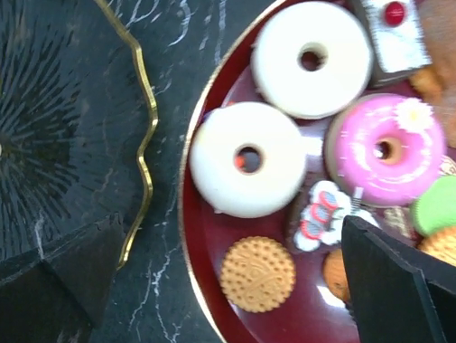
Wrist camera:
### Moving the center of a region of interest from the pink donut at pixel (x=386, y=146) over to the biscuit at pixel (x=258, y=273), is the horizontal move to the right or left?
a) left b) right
a)

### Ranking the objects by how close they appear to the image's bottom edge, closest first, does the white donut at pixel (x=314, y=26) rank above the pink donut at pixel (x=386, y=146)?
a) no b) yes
a)

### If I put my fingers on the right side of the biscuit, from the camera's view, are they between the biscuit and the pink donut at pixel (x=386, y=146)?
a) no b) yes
b)

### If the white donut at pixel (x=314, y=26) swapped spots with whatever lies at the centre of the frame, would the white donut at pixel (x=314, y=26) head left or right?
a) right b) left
b)

